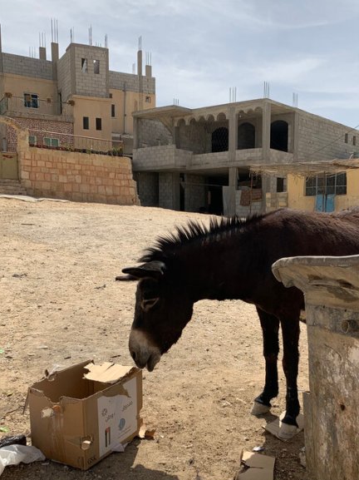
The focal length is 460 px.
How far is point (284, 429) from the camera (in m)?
3.543
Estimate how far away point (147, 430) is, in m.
3.455
